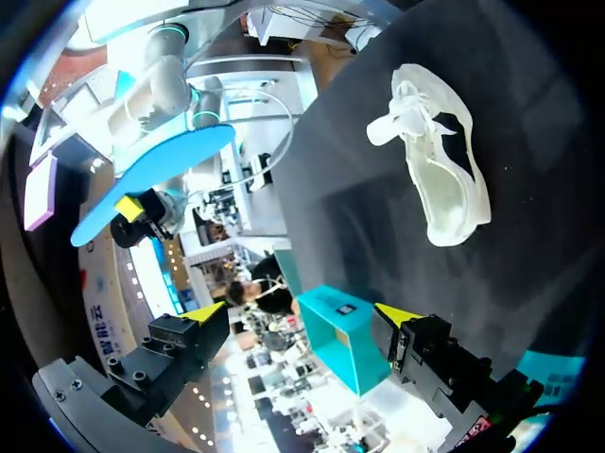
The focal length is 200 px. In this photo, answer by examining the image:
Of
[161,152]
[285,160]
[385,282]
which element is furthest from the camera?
[285,160]

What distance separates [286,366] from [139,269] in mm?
5452

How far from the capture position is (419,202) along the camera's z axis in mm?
335

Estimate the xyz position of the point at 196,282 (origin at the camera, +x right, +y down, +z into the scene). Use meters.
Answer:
(-3.624, 1.782, 6.095)

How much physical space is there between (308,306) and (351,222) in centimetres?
33.0

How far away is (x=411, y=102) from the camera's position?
0.185 metres

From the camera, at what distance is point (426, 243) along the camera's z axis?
0.339 meters

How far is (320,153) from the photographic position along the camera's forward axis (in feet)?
1.940

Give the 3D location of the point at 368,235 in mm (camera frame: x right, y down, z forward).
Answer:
(176, 11, 504)

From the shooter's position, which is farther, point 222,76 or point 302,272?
point 222,76

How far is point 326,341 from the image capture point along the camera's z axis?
816mm

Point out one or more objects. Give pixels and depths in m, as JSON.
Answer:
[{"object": "insole", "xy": [152, 174], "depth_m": 0.170}]

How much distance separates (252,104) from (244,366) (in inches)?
292.48

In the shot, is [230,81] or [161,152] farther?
[230,81]

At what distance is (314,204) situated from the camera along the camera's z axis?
726 mm

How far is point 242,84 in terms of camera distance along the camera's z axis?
2.206 meters

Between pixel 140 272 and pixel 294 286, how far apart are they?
654.0 cm

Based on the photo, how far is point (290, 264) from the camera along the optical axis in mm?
1225
